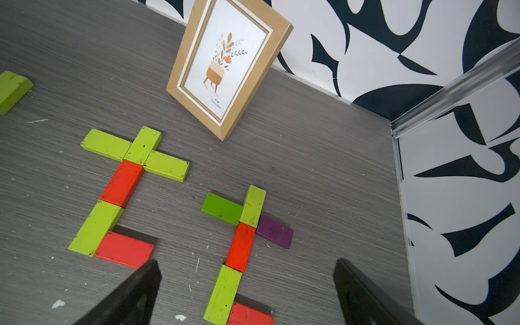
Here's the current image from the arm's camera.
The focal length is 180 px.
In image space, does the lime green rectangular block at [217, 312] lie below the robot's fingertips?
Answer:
yes
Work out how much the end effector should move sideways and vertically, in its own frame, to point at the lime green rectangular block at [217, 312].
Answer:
4.2 cm left, 16.9 cm down
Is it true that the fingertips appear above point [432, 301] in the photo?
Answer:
yes
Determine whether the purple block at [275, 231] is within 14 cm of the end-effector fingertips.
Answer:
no
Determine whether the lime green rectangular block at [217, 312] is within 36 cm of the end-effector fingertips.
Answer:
yes
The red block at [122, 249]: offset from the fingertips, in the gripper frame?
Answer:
16.2 cm left, 10.4 cm down, 9.5 cm forward
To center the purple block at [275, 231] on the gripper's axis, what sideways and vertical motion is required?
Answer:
3.7 cm right, 12.8 cm down
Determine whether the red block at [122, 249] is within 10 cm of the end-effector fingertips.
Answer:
no
